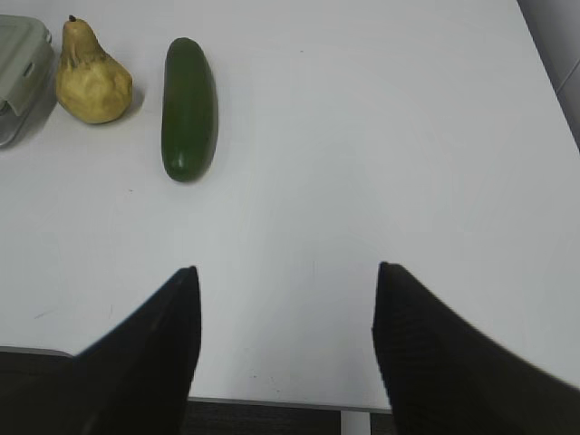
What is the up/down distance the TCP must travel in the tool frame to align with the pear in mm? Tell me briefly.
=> Just 10mm up.
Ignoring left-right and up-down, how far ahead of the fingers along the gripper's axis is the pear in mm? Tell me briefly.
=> Around 308mm forward.
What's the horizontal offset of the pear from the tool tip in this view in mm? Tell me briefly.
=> 166mm to the left.
